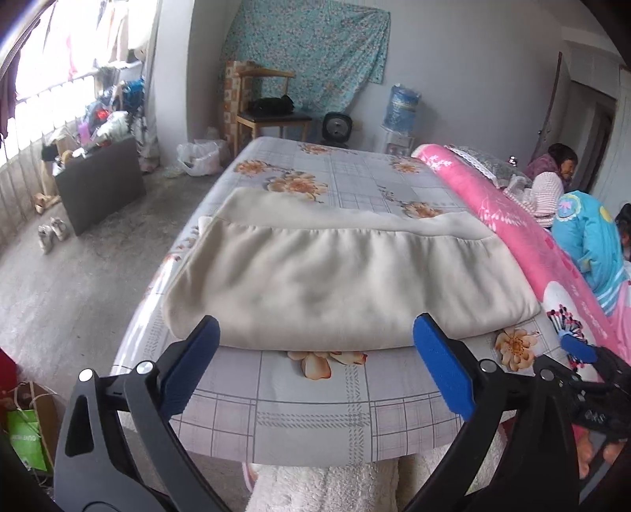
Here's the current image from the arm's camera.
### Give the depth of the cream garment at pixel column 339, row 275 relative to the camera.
0.26 m

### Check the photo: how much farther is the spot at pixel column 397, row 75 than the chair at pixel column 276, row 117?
0.29 m

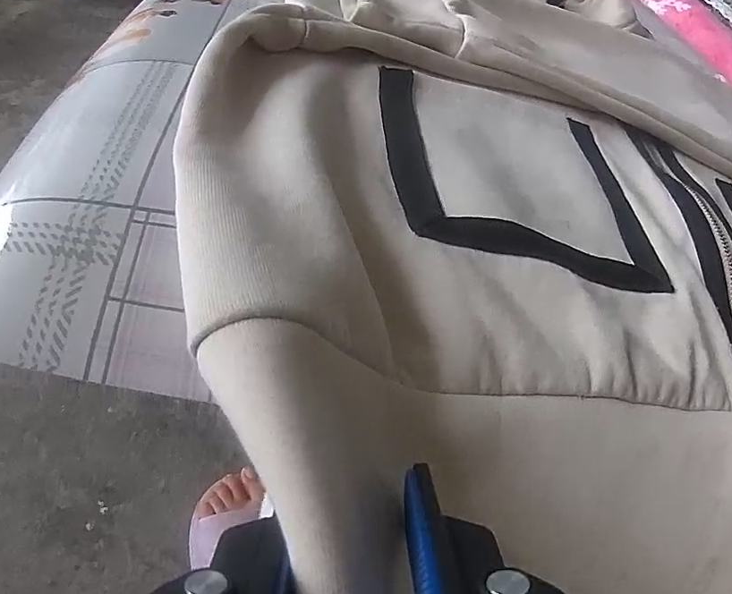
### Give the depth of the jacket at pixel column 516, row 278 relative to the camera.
0.18 m

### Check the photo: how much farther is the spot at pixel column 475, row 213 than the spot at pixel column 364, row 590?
0.10 m

